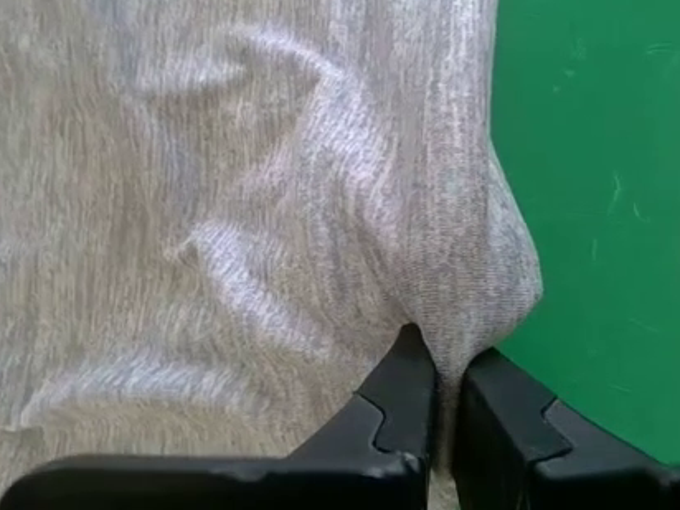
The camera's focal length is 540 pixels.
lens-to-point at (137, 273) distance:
173 millimeters
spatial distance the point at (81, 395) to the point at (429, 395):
132 millimeters
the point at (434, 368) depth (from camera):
85 millimeters
